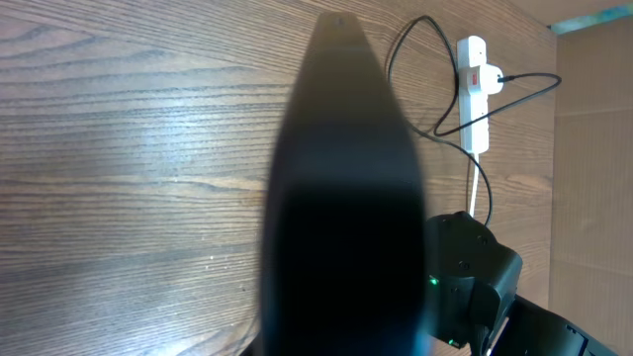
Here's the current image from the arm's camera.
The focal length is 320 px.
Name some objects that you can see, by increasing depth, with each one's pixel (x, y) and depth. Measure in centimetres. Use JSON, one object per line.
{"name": "white plug adapter", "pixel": [479, 79], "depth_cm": 53.3}
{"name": "brown cardboard box", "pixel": [591, 277], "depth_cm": 79.2}

